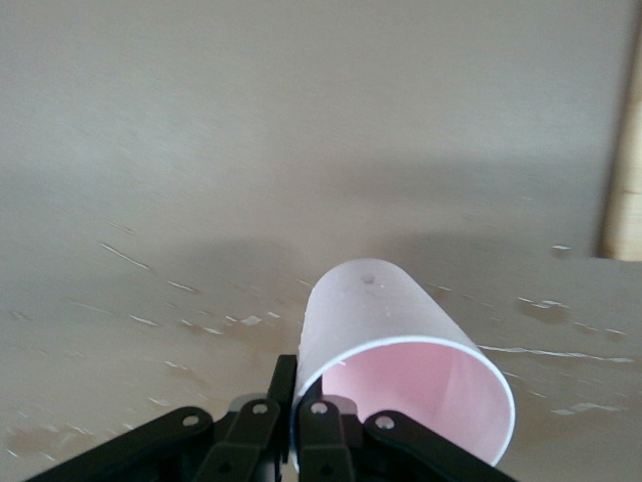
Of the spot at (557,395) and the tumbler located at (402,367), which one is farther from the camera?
the spot at (557,395)
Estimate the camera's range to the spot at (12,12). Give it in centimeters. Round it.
about 27 cm
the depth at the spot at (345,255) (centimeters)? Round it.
about 32 cm
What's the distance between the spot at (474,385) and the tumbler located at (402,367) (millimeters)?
about 46 mm
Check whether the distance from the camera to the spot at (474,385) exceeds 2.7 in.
yes
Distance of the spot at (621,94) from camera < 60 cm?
yes
